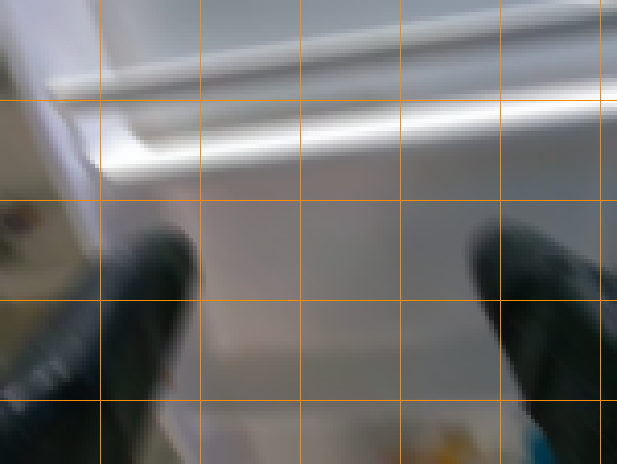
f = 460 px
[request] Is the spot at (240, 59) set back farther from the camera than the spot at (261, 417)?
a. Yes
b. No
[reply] b
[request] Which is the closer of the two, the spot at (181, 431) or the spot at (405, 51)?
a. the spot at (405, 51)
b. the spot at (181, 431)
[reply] a
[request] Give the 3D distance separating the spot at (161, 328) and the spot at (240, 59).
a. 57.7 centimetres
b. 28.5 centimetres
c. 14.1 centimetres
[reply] c
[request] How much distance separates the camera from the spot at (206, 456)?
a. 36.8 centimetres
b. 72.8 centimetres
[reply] a
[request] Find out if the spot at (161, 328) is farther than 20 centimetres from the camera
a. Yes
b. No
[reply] b
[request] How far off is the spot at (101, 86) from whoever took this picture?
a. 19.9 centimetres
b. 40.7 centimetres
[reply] a
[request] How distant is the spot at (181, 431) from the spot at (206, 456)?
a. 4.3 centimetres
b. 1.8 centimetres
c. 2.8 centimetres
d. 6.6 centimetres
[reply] a
